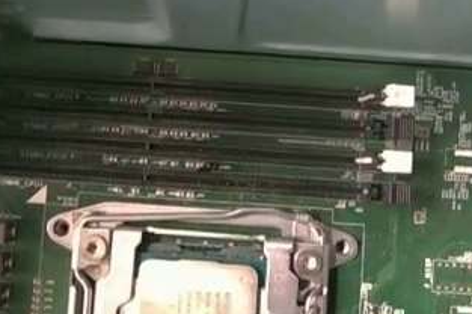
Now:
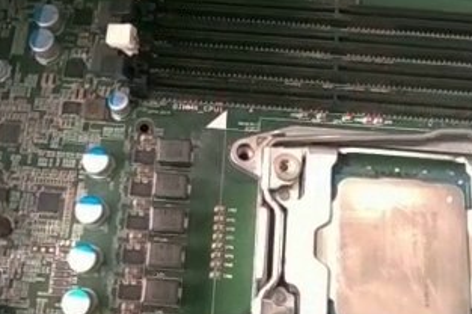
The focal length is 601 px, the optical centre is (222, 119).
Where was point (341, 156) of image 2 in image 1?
[148, 235]
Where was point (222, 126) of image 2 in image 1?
[42, 200]
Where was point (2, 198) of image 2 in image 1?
out of view
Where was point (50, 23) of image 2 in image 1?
out of view
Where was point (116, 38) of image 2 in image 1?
out of view
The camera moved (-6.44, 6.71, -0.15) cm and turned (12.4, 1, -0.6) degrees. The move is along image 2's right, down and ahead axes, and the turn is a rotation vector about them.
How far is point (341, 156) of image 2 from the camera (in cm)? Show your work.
In image 1: (148, 235)
Lens distortion: small
With the camera's turn undone = (148, 235) rotated by (-12.4, -1, 0.6) degrees = (130, 378)
Disparity in y = 378 - 156 = 222 px
Pixels from centre = 378 - 119 = 259 px
Depth = (focal length * move down - pixels from centre * move ahead) / disparity = (601 * 6.71 - 259 * (-0.15)) / 222 = (4032.71 - (-38.85)) / 222 = 4071.56 / 222 = 18.3 cm
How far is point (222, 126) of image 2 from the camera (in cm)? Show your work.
In image 1: (42, 200)
Lens distortion: small
With the camera's turn undone = (42, 200) rotated by (-12.4, -1, 0.6) degrees = (19, 337)
Disparity in y = 337 - 126 = 211 px
Pixels from centre = 337 - 119 = 218 px
Depth = (focal length * move down - pixels from centre * move ahead) / disparity = (601 * 6.71 - 218 * (-0.15)) / 211 = (4032.71 - (-32.7)) / 211 = 4065.41 / 211 = 19.3 cm
